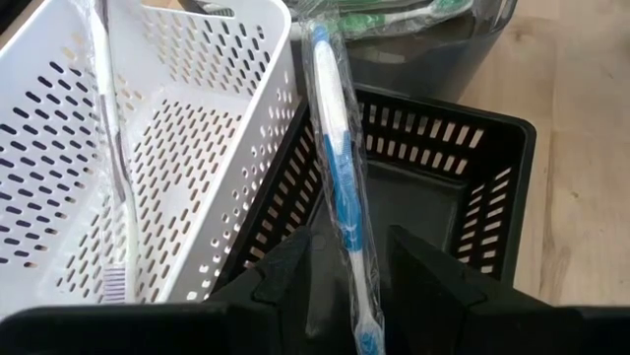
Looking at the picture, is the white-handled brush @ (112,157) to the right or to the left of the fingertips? Left
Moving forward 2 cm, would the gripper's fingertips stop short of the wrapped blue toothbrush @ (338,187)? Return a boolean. True
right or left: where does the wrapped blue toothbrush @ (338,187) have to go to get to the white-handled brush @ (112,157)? Left
